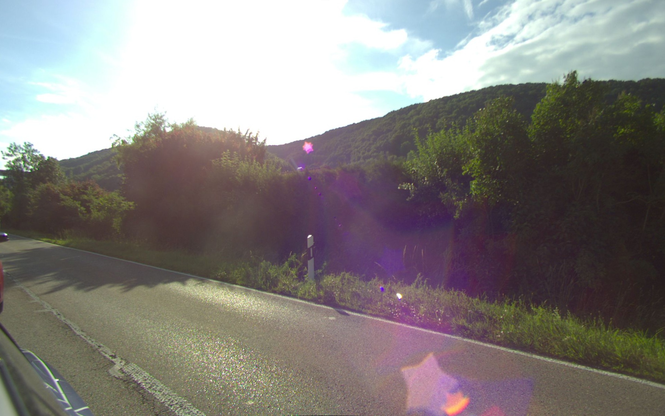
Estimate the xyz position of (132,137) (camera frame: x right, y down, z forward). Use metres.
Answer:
(-15.65, -5.38, 27.79)

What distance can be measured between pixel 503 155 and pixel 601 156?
5.07ft

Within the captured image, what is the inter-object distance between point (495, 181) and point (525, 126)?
126 centimetres

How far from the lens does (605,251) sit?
17.5ft

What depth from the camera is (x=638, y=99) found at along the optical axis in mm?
6065

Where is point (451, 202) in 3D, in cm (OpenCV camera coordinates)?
(272, -9, 760)

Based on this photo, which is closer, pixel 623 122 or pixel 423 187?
pixel 623 122

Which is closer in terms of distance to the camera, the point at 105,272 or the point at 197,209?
the point at 105,272

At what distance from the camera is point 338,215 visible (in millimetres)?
11346

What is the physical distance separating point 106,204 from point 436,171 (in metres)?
29.7

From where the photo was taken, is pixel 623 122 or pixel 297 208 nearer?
pixel 623 122

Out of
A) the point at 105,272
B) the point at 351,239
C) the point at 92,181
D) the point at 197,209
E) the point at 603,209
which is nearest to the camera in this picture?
the point at 603,209

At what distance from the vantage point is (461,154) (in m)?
8.64

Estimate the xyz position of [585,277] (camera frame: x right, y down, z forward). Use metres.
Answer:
(4.16, 1.11, 5.58)

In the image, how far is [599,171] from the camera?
19.3 feet

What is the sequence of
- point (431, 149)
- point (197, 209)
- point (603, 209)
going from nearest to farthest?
point (603, 209)
point (431, 149)
point (197, 209)

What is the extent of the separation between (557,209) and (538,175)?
0.74 meters

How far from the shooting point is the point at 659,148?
5.59m

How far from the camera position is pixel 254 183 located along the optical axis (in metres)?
14.5

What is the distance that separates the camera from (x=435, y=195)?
8.79 metres

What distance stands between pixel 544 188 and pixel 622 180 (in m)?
1.38

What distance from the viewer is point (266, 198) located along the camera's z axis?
45.6ft

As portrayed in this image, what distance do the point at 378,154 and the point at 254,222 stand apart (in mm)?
6202
